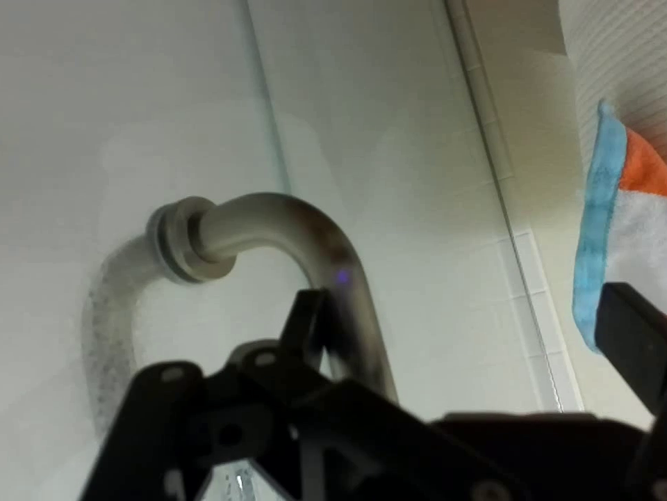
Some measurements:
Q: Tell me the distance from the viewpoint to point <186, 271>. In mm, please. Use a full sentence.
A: The camera's distance to point <186, 271> comes out to 192 mm.
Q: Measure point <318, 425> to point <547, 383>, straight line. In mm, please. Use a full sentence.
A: Going straight from point <318, 425> to point <547, 383> covers 939 mm.
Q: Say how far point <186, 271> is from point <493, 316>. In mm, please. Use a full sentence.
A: The vector from point <186, 271> to point <493, 316> has a length of 822 mm.
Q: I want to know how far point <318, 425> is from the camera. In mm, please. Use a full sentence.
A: Measured from the camera, point <318, 425> is 92 mm away.
